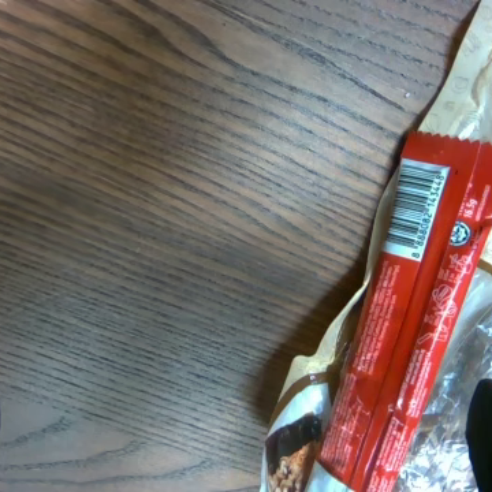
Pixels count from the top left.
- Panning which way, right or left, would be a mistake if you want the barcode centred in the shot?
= left
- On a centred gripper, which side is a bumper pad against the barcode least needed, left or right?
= left
